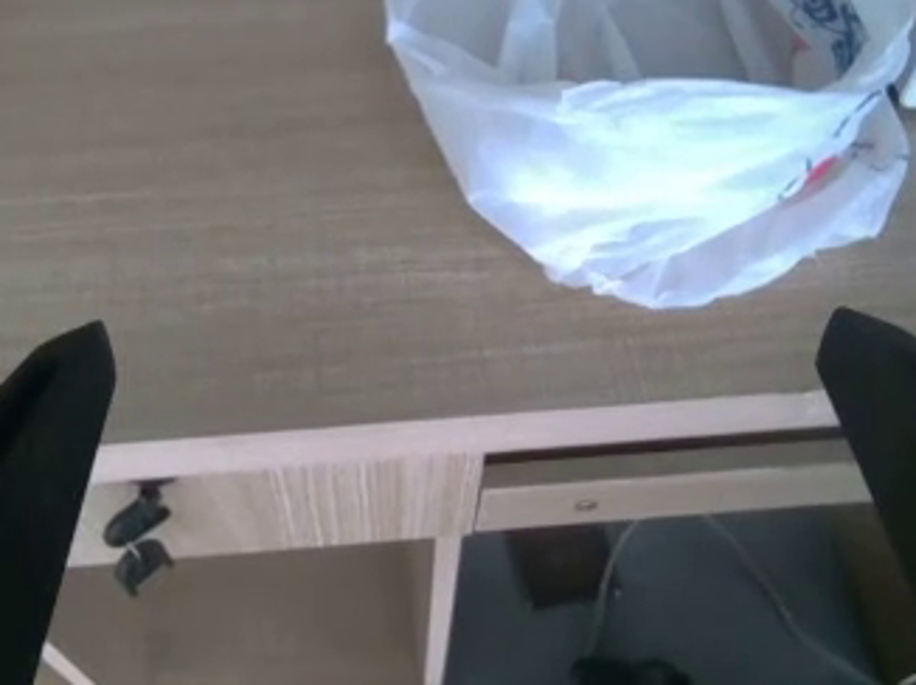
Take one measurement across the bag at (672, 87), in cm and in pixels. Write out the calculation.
Physical span: about 17.8 cm
Endpoints: (411, 87), (886, 87)
Apparent span = 886 - 411 = 475 px
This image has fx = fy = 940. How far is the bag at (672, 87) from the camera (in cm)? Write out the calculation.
Depth = focal length * physical span / apparent span = 940 * 17.8 / 475 = 35.2 cm
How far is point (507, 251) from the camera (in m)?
0.399
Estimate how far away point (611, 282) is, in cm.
36.0
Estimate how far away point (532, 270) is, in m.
0.393
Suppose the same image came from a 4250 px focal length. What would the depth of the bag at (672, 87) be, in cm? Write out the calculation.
Depth = focal length * physical span / apparent span = 4250 * 17.8 / 475 = 159.3 cm
